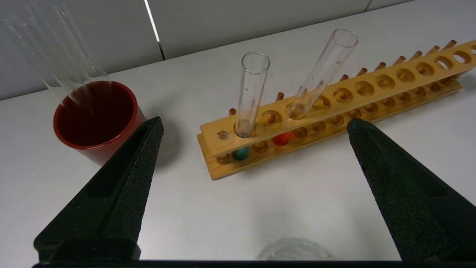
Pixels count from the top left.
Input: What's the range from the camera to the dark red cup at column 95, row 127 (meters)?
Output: Somewhere near 0.283 meters.
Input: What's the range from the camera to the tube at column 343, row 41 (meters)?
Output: Somewhere near 0.165 meters.
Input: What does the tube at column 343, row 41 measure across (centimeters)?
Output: Around 1.7 centimeters, I'd say.
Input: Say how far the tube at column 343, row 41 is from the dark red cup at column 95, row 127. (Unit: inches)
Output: That's roughly 10.8 inches.
